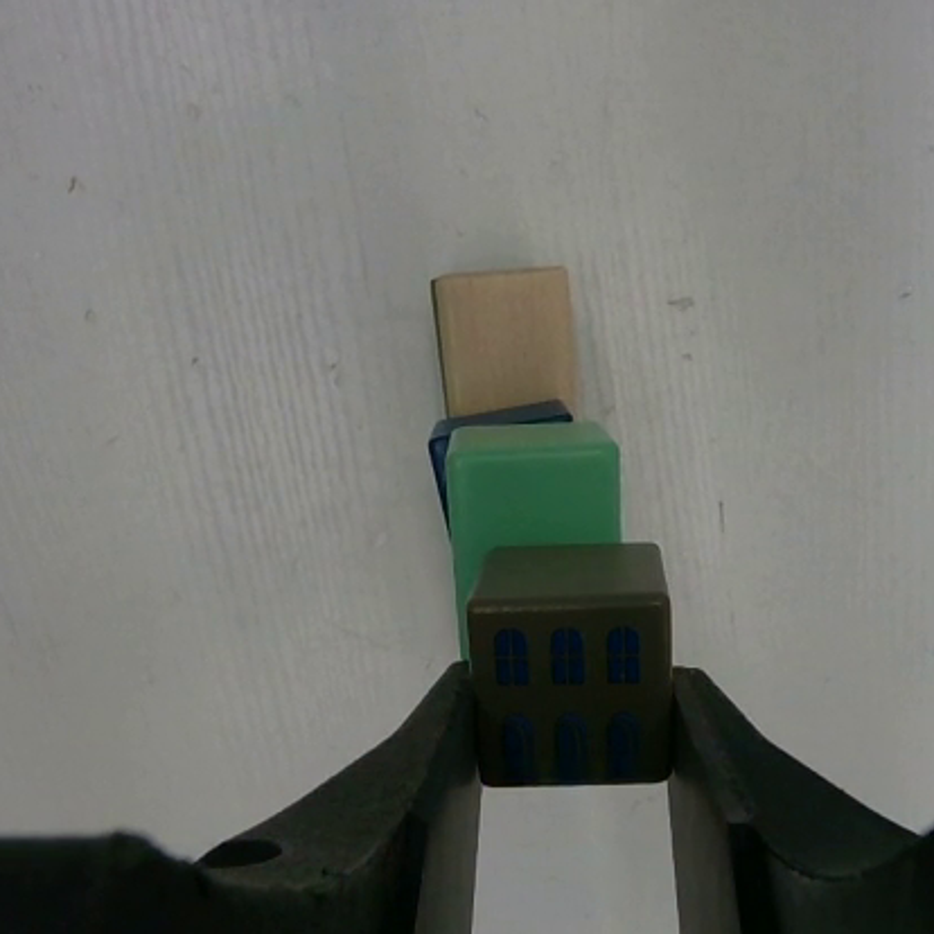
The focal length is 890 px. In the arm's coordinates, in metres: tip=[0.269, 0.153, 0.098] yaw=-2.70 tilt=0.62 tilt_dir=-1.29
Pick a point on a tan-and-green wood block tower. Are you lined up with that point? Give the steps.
Tan-and-green wood block tower: at (529, 486)
Spot straight below the gripper: (582, 662)
Offset right in the picture ≈ -0.007 m
Offset up in the picture ≈ 0.029 m
Picture right, in the arm's axes = (cos(yaw), sin(yaw)) = (cos(-2.70), sin(-2.70)) = (-0.904, -0.427)
Picture up, in the arm's axes = (-sin(yaw), cos(yaw)) = (0.427, -0.904)
Move = offset right × picture right + offset up × picture up = -0.007 × (-0.904, -0.427) + 0.029 × (0.427, -0.904) = (0.019, -0.023) m
Goal = tip + move = (0.269, 0.153) + (0.019, -0.023) = (0.288, 0.130) m
Length of the move = √(0.019² + (-0.023)²) = 0.030 m
Lined up (within 0.02 m)? 0.030 ≥ 0.02, so no
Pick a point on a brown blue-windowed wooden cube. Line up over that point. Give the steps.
Brown blue-windowed wooden cube: at (567, 668)
Spot straight below the gripper: (582, 662)
Offset right in the picture ≈ -0.004 m
Offset up in the picture ≈ 0.008 m
Picture right, in the arm's axes = (cos(yaw), sin(yaw)) = (cos(-2.70), sin(-2.70)) = (-0.904, -0.427)
Picture up, in the arm's axes = (-sin(yaw), cos(yaw)) = (0.427, -0.904)
Move = offset right × picture right + offset up × picture up = -0.004 × (-0.904, -0.427) + 0.008 × (0.427, -0.904) = (0.007, -0.006) m
Goal = tip + move = (0.269, 0.153) + (0.007, -0.006) = (0.276, 0.147) m
Length of the move = √(0.007² + (-0.006)²) = 0.009 m
Lined up before the move (within 0.02 m)? 0.009 < 0.02, so yes
